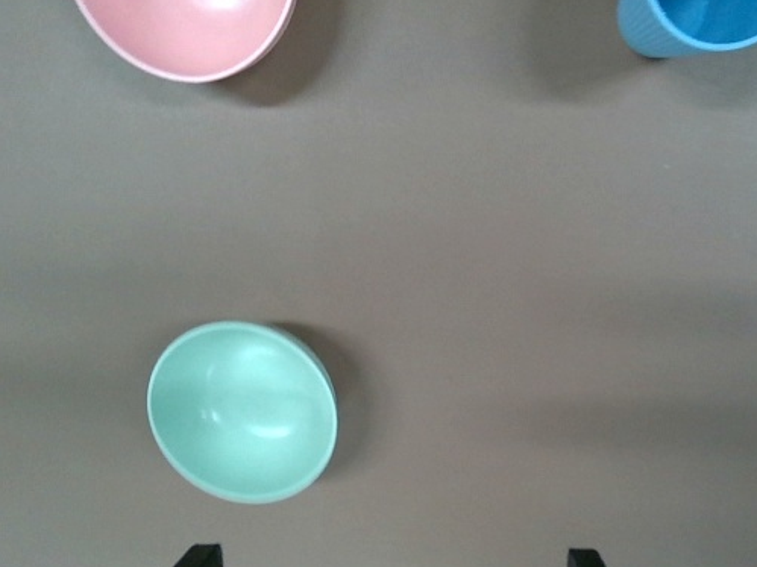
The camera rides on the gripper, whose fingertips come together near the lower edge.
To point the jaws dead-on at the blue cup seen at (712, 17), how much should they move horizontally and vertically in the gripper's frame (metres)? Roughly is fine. The in-plane displacement from the gripper axis to the blue cup seen at (712, 17) amounts to 0.18m to the right and 0.24m up.
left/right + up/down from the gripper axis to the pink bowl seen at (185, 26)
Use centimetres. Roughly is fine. The gripper should go 15cm to the left and 24cm up.
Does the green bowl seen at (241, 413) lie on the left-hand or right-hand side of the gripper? Hmm, left.
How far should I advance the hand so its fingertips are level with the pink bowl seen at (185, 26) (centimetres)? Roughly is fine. 24cm in the pointing direction.
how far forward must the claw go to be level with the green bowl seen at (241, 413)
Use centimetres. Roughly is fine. Roughly 30cm ahead of the tips.
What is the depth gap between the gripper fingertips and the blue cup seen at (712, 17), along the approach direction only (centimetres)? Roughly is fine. Approx. 22cm.
